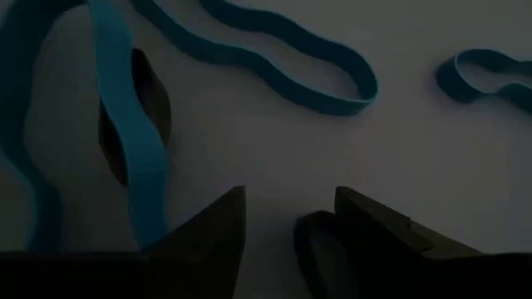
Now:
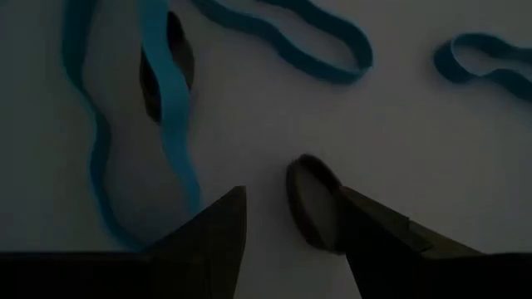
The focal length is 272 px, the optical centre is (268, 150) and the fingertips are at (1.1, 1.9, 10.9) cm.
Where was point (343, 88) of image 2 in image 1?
[349, 120]
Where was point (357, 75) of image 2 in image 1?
[362, 105]
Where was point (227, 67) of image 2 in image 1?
[211, 108]
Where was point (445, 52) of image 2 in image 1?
[449, 71]
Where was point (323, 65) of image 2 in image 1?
[325, 97]
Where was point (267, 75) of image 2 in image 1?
[260, 114]
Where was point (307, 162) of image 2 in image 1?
[323, 222]
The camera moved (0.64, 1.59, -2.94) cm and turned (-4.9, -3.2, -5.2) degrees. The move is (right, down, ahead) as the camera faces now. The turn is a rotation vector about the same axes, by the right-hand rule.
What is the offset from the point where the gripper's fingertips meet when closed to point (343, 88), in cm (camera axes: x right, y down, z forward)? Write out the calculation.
Match in image 1: (349, 120)
Lens distortion: small
Corrected for the turn = (349, 120) rotated by (4.9, 3.2, 5.2) degrees = (370, 104)
Disparity in x = 370 − 343 = 27 px
Pixels from centre = 370 − 268 = 102 px
Depth = (focal length × move right − pixels from centre × move ahead) ÷ disparity = (272 × 0.64 − 102 × (-2.94)) ÷ 27 = (174.08 − (-299.88)) ÷ 27 = 473.96 ÷ 27 = 17.6 cm
Right of the camera = (x − centre x) × depth ÷ focal length = (343 − 268) × 17.6 ÷ 272 = 4.9 cm
Down from the camera = (y − centre y) × depth ÷ focal length = (88 − 150) × 17.6 ÷ 272 = -4.0 cm
Offset = (right, down, depth) − fingertips = (4.9, -4.0, 17.6) − (1.1, 1.9, 10.9) = (3.8, -5.9, 6.7) cm
If I closed now, would that point be between the fingertips? no
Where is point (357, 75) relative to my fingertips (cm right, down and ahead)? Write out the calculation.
Match in image 1: (362, 105)
Lens distortion: small
Corrected for the turn = (362, 105) rotated by (4.9, 3.2, 5.2) degrees = (386, 89)
Disparity in x = 386 − 357 = 29 px
Pixels from centre = 386 − 268 = 118 px
Depth = (focal length × move right − pixels from centre × move ahead) ÷ disparity = (272 × 0.64 − 118 × (-2.94)) ÷ 29 = (174.08 − (-346.92)) ÷ 29 = 521 ÷ 29 = 18.0 cm
Right of the camera = (x − centre x) × depth ÷ focal length = (357 − 268) × 18.0 ÷ 272 = 5.9 cm
Down from the camera = (y − centre y) × depth ÷ focal length = (75 − 150) × 18.0 ÷ 272 = -5.0 cm
Offset = (right, down, depth) − fingertips = (5.9, -5.0, 18.0) − (1.1, 1.9, 10.9) = (4.8, -6.9, 7.1) cm
If I closed now, would that point be between the fingertips? no
